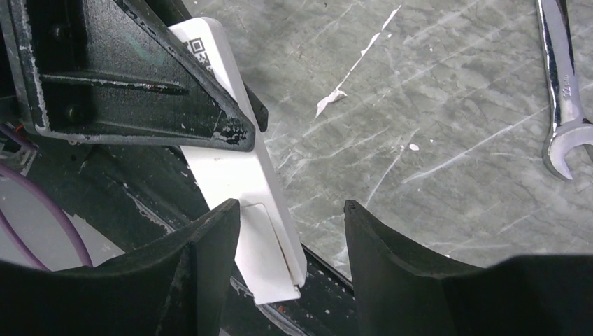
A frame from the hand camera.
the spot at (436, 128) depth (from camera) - 25.9 centimeters
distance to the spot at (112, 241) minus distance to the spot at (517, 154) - 5.9 centimeters
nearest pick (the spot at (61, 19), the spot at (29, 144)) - The spot at (61, 19)
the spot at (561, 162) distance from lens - 24.2 centimeters
